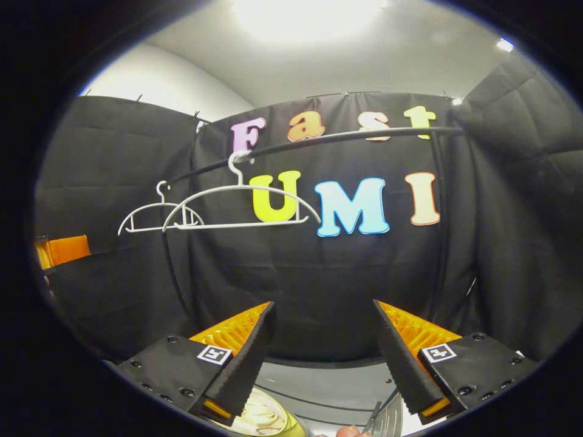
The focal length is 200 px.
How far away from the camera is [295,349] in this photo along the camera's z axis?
99.0cm

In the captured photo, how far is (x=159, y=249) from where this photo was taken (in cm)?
102.8

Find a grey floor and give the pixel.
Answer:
(328,382)

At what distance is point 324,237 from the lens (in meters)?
0.944

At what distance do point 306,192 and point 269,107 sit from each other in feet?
2.383

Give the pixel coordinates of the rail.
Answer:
(359, 135)

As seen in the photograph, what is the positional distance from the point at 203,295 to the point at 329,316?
0.859m

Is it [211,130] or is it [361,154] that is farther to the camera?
[211,130]

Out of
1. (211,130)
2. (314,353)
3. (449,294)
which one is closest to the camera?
(449,294)

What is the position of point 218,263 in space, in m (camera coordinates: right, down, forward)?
(-0.458, 0.309, 1.113)

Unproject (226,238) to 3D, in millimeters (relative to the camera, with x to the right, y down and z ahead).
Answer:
(-391, 133, 1100)

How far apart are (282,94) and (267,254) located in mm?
2512

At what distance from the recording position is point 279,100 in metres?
2.362

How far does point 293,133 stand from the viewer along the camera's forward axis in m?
1.033

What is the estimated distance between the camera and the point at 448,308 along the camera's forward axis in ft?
2.353

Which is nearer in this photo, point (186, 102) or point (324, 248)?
point (324, 248)

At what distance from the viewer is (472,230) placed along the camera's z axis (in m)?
0.639

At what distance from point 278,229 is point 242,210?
0.256 metres

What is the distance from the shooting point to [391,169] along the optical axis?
855 mm
